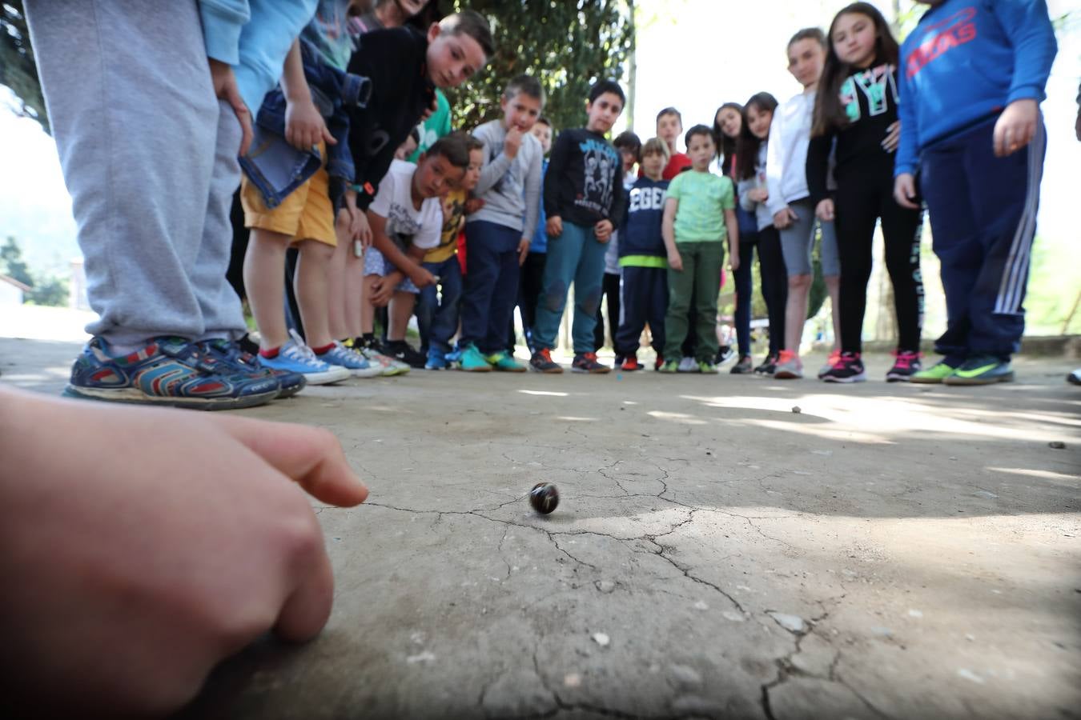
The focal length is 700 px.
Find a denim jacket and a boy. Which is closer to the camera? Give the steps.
Denim jacket: pixel (305, 163), depth ≈ 188.5 cm
Boy: pixel (581, 229), depth ≈ 315.0 cm
Comparison: 188.5 < 315.0
Closer: denim jacket
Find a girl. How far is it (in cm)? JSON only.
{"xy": [760, 235], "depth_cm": 324.0}
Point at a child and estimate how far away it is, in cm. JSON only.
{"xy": [797, 206], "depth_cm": 290.7}
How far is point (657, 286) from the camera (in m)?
3.57
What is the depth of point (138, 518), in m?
0.70
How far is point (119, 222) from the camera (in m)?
1.36
